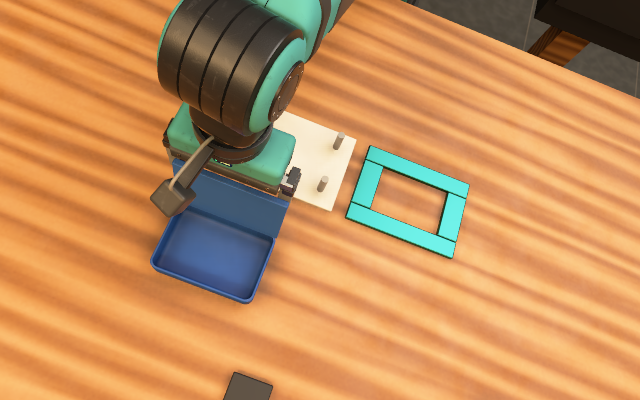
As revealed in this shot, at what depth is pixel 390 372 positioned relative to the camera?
1.873 ft

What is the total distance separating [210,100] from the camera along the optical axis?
300 millimetres

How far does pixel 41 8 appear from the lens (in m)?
0.656

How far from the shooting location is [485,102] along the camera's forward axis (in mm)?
738

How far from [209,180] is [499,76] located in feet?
1.749

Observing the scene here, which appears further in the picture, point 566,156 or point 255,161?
point 566,156

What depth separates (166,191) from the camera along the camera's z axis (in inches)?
14.29

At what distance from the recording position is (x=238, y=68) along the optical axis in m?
0.284

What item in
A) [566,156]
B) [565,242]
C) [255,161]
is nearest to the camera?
[255,161]

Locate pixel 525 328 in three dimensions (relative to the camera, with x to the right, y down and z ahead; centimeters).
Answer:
(28.0, 17.5, 62.1)

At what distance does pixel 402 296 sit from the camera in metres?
0.606

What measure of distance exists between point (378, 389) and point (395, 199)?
0.831ft

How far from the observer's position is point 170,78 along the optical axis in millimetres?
302

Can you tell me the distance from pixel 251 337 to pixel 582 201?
0.538 meters

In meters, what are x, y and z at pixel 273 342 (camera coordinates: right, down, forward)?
(-0.057, 0.174, 0.559)

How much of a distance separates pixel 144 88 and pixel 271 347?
0.395 meters

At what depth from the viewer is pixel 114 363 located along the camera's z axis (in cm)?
52.1

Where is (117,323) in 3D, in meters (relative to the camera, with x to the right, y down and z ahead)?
(-0.238, 0.145, 0.536)

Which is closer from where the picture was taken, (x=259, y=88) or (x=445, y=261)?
(x=259, y=88)

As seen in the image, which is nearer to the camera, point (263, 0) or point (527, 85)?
point (263, 0)

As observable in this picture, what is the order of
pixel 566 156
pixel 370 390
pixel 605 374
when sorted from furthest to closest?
pixel 566 156, pixel 605 374, pixel 370 390

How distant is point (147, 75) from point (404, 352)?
51.7 centimetres

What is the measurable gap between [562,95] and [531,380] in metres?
0.467
